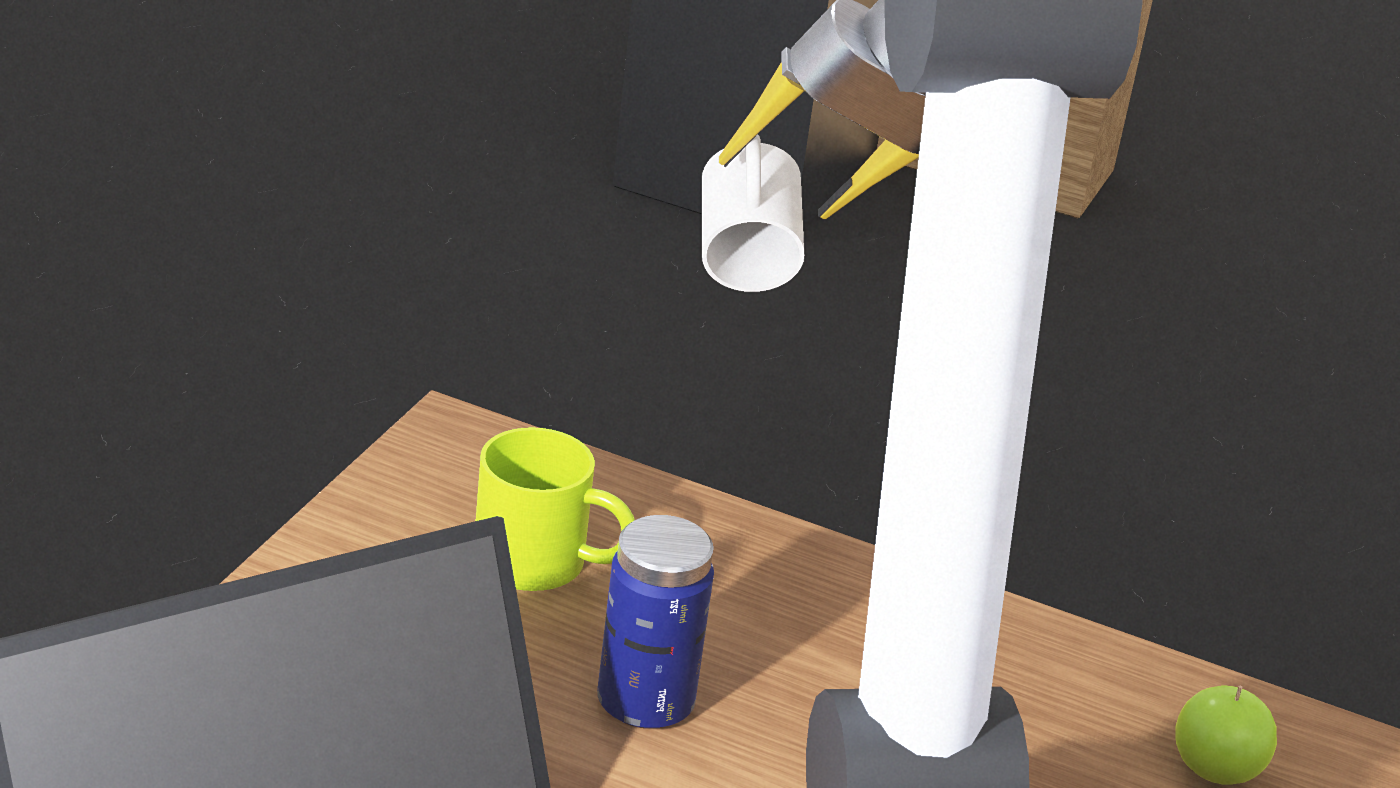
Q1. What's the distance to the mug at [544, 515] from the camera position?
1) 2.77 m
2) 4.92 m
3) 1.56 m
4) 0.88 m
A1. 3

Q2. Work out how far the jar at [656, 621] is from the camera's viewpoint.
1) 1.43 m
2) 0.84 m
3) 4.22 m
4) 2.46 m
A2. 1

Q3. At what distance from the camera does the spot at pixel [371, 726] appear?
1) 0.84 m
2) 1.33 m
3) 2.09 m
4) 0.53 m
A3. 2

